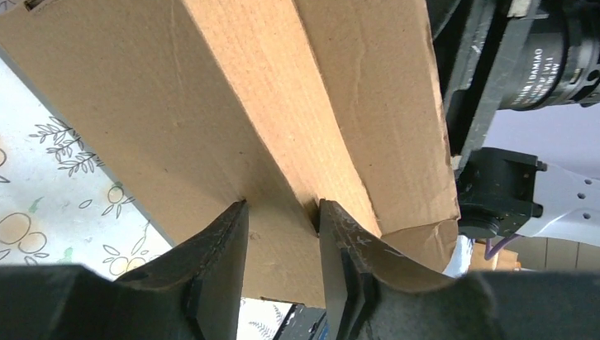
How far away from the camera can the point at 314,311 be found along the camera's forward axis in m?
0.330

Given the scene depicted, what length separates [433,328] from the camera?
4.0 cm

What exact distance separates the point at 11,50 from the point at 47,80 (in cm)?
1.5

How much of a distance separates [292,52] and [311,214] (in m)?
0.064

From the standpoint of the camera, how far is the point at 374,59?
148 mm

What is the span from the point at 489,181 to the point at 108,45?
341 millimetres

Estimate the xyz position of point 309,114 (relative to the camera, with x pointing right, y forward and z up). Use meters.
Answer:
(0.004, 0.147, 0.023)

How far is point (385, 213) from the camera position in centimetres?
20.3

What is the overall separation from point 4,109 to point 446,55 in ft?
0.596

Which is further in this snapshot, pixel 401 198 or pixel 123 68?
pixel 401 198

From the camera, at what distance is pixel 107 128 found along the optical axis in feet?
0.464

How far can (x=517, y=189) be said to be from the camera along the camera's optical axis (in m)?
0.336

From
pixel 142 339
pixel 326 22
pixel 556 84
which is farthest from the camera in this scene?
pixel 556 84

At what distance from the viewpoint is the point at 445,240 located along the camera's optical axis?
19.4 centimetres

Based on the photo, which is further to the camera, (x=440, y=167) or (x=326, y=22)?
(x=440, y=167)

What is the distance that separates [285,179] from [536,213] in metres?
0.299

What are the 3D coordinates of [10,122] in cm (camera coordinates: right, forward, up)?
(-11.6, 13.8, 1.9)

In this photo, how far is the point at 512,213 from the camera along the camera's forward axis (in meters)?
0.328

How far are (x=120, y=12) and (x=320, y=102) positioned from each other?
0.084 meters

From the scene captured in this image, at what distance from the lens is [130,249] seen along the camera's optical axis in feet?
0.598

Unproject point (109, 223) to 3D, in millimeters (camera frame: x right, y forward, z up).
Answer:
(-94, 173, -27)

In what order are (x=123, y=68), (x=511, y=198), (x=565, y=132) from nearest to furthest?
(x=123, y=68) → (x=511, y=198) → (x=565, y=132)
